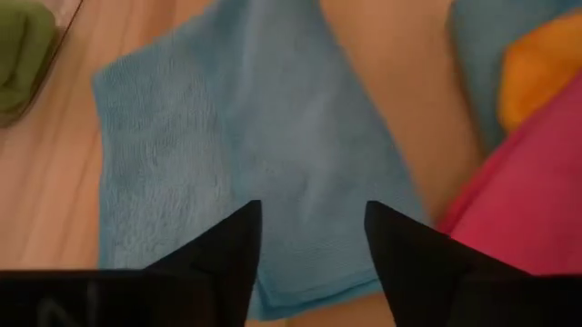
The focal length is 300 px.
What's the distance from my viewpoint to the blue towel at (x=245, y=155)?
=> 189 mm.
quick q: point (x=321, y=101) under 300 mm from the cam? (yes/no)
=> Yes.
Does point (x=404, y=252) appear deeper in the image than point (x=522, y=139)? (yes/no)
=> No.
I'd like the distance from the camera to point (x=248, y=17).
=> 228 mm.
